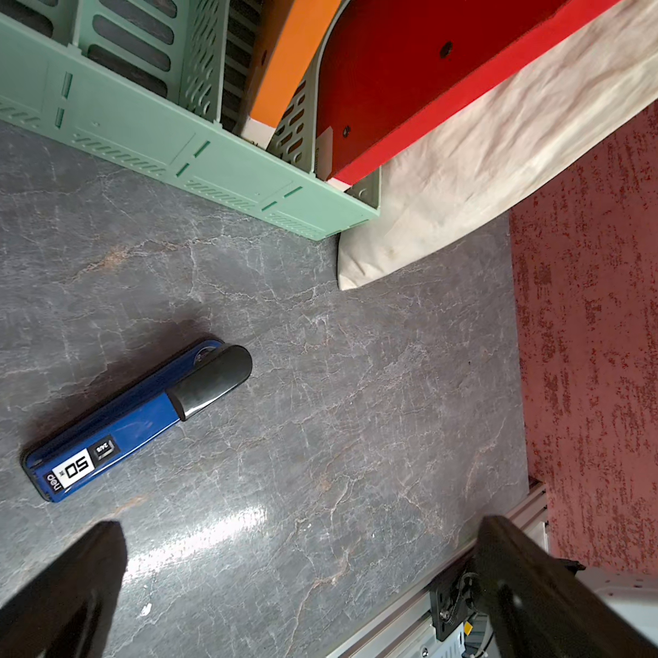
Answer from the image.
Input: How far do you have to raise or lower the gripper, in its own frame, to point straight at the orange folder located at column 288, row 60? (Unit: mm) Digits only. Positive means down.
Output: -118
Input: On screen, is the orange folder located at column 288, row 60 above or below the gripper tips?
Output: above
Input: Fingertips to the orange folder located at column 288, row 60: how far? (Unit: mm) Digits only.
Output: 214
